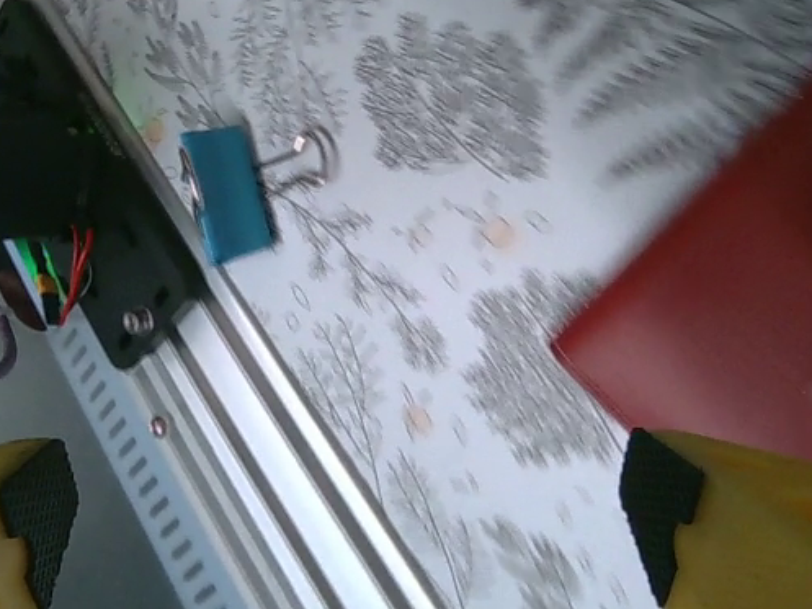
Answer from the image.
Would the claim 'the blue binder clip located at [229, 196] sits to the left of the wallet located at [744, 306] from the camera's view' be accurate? yes
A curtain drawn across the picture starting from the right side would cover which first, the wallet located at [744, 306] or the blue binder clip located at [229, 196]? the wallet
